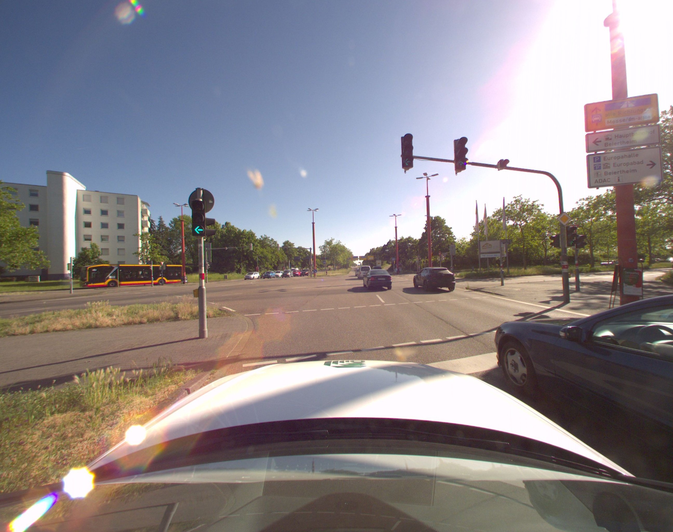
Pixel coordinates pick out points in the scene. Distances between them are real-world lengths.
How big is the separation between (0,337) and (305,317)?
26.5ft

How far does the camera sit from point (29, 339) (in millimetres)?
6225

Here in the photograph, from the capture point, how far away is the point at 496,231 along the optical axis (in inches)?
2239

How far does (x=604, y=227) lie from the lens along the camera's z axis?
39.5 meters

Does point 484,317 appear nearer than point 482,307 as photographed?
Yes

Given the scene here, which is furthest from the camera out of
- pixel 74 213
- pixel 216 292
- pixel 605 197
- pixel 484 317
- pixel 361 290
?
pixel 74 213

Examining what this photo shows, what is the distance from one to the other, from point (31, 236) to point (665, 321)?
55.4 meters

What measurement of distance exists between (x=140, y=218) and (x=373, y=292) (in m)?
68.4

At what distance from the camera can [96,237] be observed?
5318 centimetres

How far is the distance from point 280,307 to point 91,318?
5.91 m

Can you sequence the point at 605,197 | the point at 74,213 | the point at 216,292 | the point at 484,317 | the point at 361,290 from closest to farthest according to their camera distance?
the point at 484,317 → the point at 361,290 → the point at 216,292 → the point at 605,197 → the point at 74,213

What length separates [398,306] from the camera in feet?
32.8

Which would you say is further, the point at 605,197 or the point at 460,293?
the point at 605,197

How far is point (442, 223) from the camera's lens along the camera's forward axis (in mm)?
62387

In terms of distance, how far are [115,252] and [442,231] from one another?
74455 millimetres

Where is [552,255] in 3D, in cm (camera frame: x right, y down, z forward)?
(5984, -244, 7139)

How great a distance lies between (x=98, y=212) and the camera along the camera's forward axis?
5352cm

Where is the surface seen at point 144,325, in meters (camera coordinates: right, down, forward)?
(-5.99, 1.83, 7.67)

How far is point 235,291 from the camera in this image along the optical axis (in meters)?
18.8

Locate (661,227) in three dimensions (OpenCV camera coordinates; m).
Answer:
(28.69, -3.23, 22.56)

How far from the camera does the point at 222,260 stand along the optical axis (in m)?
63.1

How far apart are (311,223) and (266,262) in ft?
113

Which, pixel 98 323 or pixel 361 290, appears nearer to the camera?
pixel 98 323
